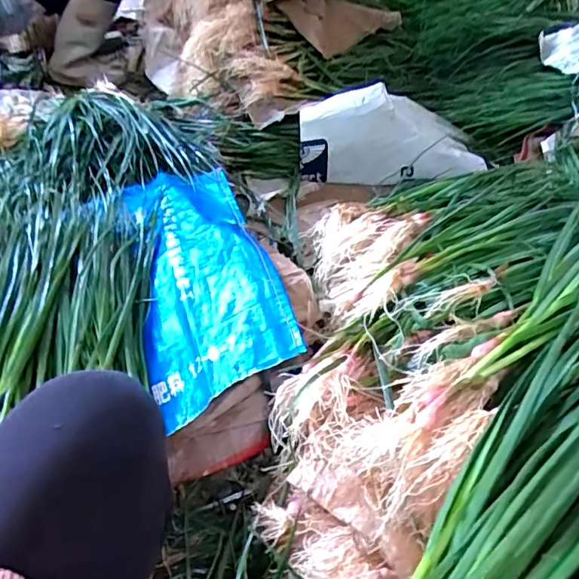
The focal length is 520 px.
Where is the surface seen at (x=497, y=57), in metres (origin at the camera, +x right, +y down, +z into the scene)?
(0.604, -0.672, 1.506)

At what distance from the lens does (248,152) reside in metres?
1.249

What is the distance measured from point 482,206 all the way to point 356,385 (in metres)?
0.424

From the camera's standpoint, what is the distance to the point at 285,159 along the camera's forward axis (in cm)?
126.9

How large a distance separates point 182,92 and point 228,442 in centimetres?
104.2

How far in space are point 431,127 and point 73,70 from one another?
40.89 inches

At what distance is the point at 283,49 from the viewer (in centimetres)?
137.1

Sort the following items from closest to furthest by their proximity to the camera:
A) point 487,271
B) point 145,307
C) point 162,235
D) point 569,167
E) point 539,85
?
point 487,271 → point 145,307 → point 162,235 → point 569,167 → point 539,85

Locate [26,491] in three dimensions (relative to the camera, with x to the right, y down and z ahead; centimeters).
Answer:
(-17.4, 13.4, 34.4)

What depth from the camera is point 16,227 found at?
0.858 meters

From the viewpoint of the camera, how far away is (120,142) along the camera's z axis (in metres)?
1.088

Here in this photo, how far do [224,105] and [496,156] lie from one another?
0.710m

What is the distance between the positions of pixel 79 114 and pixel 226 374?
27.32 inches

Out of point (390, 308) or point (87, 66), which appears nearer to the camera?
point (390, 308)

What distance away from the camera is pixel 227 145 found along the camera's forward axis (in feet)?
4.038

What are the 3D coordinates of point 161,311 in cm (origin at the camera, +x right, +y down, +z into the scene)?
(-18.6, 3.2, 75.5)

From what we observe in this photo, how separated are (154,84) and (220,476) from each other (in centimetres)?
115.9

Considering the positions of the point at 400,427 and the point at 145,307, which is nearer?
the point at 400,427

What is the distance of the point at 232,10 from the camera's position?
1359 mm

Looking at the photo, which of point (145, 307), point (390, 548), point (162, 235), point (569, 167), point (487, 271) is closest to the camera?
point (390, 548)

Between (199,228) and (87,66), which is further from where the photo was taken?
(87,66)

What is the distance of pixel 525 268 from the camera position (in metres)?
0.662

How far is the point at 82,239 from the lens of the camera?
32.61 inches
